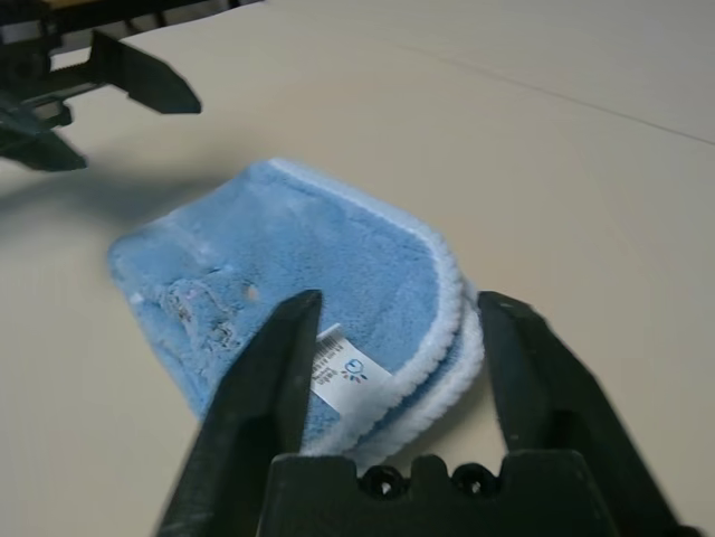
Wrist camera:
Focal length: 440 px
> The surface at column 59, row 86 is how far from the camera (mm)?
It's about 232 mm away.
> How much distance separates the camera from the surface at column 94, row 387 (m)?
It's about 0.19 m away.
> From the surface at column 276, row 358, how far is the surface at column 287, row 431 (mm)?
I get 14 mm.
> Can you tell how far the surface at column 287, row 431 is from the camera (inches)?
About 3 in.
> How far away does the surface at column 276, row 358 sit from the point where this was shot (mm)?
89 mm from the camera.
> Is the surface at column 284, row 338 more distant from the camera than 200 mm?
No.
